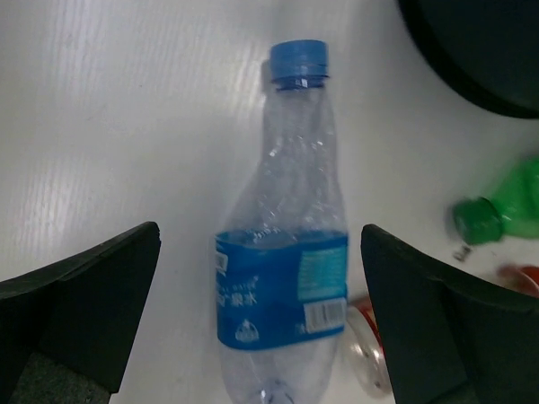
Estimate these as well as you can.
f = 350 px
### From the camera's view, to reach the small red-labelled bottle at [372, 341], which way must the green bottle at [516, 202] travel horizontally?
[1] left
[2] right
1

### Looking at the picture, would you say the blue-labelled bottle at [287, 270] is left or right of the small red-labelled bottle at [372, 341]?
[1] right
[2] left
2

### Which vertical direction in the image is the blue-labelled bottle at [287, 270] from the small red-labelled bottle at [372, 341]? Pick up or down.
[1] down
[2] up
2

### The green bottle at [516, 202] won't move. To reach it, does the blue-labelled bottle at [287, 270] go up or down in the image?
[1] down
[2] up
2

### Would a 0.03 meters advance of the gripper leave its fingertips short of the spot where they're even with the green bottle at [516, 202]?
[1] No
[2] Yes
2

